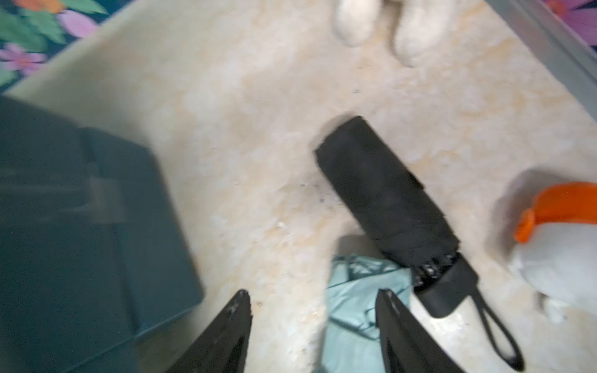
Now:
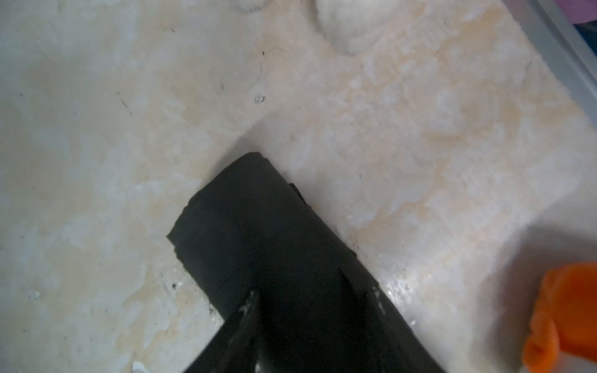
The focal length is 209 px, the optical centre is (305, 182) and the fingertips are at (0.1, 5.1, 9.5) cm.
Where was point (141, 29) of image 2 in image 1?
[296, 57]
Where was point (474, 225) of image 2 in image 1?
[490, 166]
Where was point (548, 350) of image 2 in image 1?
[526, 223]
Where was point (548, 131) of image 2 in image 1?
[548, 111]
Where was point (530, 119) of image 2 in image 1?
[534, 104]
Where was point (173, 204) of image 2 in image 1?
[306, 144]
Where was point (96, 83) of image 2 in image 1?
[273, 83]
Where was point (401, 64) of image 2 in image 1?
[443, 72]
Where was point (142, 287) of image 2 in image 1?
[286, 184]
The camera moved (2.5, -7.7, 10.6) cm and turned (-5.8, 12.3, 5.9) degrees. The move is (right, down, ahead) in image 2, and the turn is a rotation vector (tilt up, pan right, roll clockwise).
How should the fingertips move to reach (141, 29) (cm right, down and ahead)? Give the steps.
In image 1: (296, 57)
Lens distortion: small
Corrected for the turn = (296, 57) rotated by (5.8, -12.3, -5.9) degrees = (232, 24)
Shift in x = 232 - 141 = 91 px
Pixels from centre = 232 - 305 = -73 px
Depth = (focal length × move right - pixels from centre × move ahead) / shift = (209 × 2.5 - (-73) × 10.6) / 91 = (522.5 - (-773.8)) / 91 = 1296.3 / 91 = 14.2 cm
Right of the camera ≈ -11.2 cm
Down from the camera ≈ -9.7 cm
From the fingertips = (right, down, depth) - fingertips = (-11.2, -9.7, 14.2) - (0.1, 5.1, 9.5) = (-11.3, -14.8, 4.7) cm
Would the fingertips close on that exact spot? no
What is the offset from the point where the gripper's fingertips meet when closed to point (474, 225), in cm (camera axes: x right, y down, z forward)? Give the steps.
In image 1: (490, 166)
Lens distortion: small
Corrected for the turn = (490, 166) rotated by (5.8, -12.3, -5.9) degrees = (421, 134)
Shift in y = 134 - 225 = -91 px
Pixels from centre = 134 - 182 = -48 px
Depth = (focal length × move down - pixels from centre × move ahead) / shift = (209 × (-7.7) - (-48) × 10.6) / (-91) = (-1609.3 - (-508.8)) / (-91) = -1100.5 / (-91) = 12.1 cm
Right of the camera ≈ 9.8 cm
Down from the camera ≈ 2.3 cm
From the fingertips = (right, down, depth) - fingertips = (9.8, 2.3, 12.1) - (0.1, 5.1, 9.5) = (9.7, -2.8, 2.6) cm
Would the fingertips close on that exact spot? no
